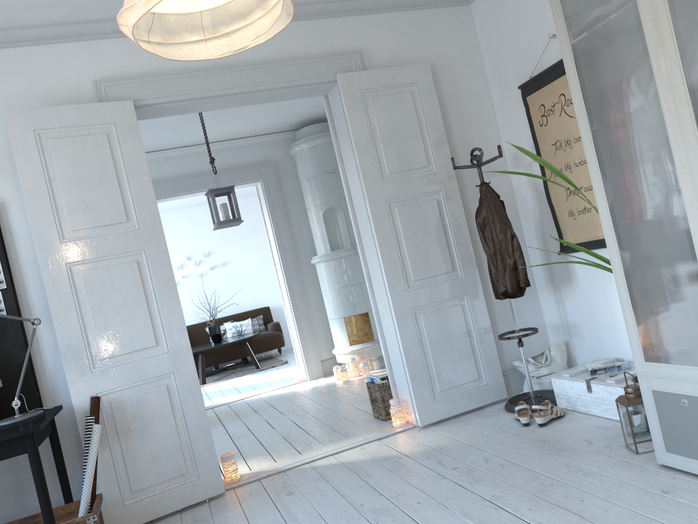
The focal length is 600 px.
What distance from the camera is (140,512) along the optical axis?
10.8ft

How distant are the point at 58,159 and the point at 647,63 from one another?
4.33 meters

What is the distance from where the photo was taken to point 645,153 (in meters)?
4.56

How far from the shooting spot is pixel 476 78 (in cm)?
429

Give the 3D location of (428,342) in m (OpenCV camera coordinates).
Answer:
(0.52, 0.45, 3.94)

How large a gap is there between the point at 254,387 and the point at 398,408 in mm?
3616

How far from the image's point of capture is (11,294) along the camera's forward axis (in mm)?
3246

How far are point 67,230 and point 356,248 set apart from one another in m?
3.54

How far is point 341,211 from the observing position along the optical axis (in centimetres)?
655

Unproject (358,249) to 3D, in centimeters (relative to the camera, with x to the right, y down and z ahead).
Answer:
(7, -17, 423)

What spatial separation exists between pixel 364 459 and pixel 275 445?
1.03 m

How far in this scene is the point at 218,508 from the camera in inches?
130

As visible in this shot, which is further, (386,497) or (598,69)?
(598,69)

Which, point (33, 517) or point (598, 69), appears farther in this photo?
point (598, 69)

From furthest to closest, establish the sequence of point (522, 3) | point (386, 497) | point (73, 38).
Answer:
point (522, 3)
point (73, 38)
point (386, 497)

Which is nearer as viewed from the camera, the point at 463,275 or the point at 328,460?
the point at 328,460

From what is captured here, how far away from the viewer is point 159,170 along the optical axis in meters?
6.51

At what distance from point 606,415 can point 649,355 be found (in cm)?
182

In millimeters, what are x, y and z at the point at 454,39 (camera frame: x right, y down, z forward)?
(747, -1642, 4259)

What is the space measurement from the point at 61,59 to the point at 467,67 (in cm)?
262

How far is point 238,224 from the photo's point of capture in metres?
5.17

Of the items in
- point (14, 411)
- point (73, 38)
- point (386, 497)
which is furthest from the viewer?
point (73, 38)

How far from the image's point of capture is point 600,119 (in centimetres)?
503
